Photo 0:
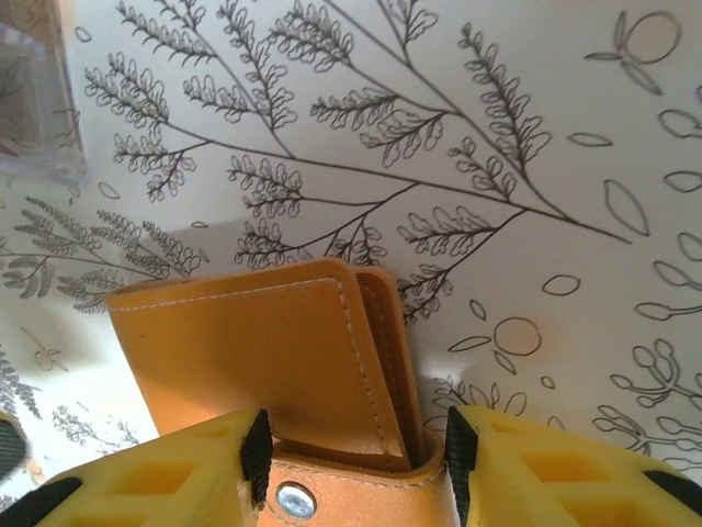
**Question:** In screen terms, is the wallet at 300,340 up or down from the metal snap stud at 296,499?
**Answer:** up

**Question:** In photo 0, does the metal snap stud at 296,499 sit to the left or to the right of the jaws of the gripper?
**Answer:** left

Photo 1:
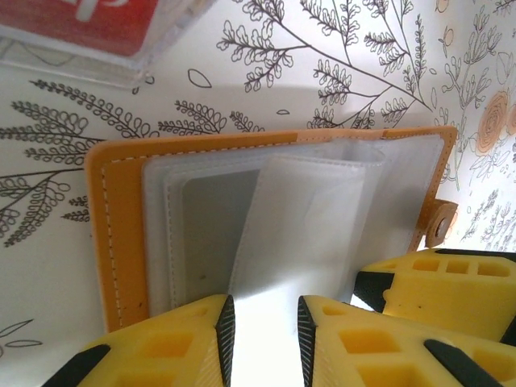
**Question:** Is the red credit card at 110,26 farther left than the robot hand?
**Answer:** yes

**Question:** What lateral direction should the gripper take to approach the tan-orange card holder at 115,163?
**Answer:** left

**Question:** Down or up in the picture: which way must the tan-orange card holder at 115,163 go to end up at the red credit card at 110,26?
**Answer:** up

